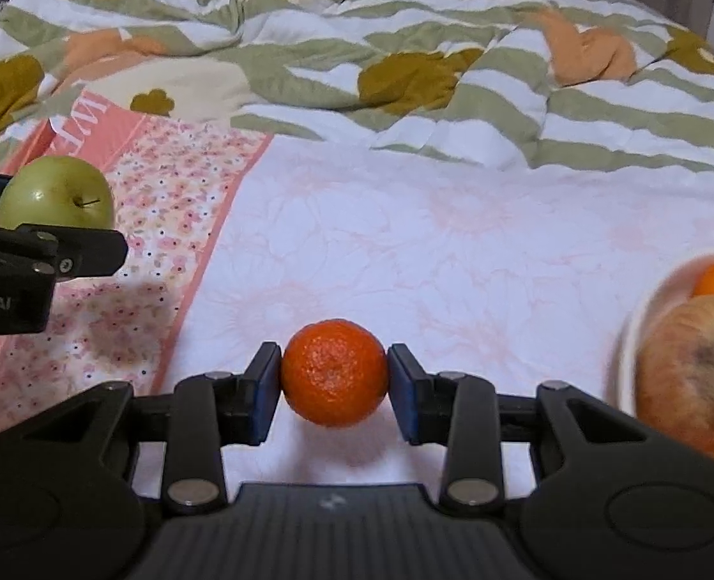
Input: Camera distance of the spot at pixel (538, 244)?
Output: I'd estimate 27.1 cm.
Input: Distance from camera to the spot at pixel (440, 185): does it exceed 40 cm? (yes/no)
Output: no
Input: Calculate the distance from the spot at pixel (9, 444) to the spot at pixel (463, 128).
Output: ~56.3 cm
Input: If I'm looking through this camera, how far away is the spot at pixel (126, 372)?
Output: It's roughly 22.9 cm from the lens.
